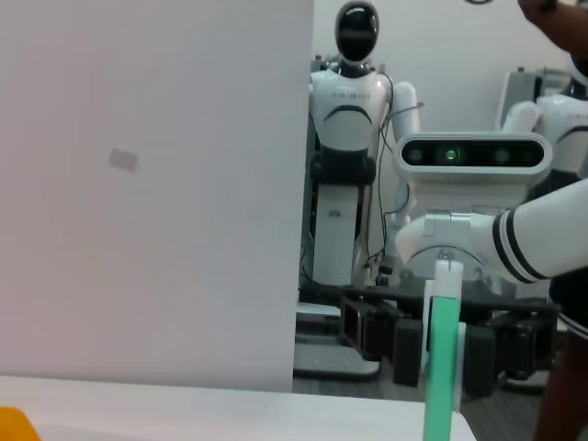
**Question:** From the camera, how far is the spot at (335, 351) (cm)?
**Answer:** ~230.8 cm

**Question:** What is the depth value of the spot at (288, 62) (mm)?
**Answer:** ~607 mm

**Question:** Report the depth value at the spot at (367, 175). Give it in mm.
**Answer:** ~2236 mm

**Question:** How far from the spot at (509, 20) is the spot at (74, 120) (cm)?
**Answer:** ~228.8 cm

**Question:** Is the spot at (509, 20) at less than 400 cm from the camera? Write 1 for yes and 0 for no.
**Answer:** 1

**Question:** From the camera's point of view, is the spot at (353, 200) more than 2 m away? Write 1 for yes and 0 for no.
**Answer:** 1

